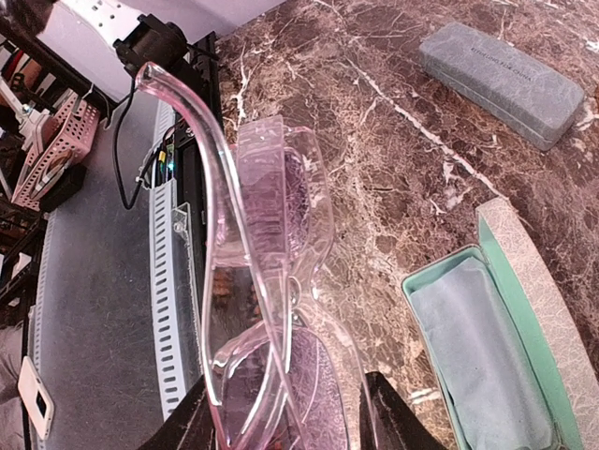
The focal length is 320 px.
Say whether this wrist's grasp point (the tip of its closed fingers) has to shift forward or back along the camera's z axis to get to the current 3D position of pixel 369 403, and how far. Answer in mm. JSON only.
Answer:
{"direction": "back", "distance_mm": 17}

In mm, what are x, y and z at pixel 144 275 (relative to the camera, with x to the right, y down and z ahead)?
(-175, 59, 355)

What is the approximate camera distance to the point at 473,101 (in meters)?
0.255

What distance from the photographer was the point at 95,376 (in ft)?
1.094

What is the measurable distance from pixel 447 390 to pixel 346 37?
15.97 inches

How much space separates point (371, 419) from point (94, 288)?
0.446 metres

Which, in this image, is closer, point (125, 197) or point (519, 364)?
point (519, 364)

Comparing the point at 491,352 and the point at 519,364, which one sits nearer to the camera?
the point at 519,364

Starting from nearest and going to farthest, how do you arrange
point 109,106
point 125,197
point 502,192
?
point 502,192, point 125,197, point 109,106

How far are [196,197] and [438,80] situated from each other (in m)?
0.300

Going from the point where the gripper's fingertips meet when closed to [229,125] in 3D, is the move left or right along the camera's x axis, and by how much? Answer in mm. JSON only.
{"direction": "left", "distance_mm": 79}

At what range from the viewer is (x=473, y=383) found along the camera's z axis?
172 mm

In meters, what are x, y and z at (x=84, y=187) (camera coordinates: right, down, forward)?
(-0.404, -0.074, 0.538)

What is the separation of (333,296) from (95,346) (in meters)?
0.327

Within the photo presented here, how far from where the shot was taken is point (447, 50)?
0.822 ft

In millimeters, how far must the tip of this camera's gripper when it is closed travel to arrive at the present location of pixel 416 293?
146

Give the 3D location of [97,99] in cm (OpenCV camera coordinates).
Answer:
(-43.2, -28.1, 59.3)

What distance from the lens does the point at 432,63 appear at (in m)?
0.264

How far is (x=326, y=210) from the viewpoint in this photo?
0.928 ft

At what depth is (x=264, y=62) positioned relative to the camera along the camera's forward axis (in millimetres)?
424

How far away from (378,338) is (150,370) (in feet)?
0.784

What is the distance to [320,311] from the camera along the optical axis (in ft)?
0.816

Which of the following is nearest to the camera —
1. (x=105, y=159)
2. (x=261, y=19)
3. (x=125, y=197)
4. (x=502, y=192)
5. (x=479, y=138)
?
(x=502, y=192)

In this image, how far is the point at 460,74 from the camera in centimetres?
24.0

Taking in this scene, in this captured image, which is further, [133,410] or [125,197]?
[125,197]

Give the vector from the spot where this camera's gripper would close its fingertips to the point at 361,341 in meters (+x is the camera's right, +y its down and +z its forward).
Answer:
(0.053, 0.034, 0.132)

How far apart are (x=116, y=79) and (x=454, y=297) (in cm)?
72.6
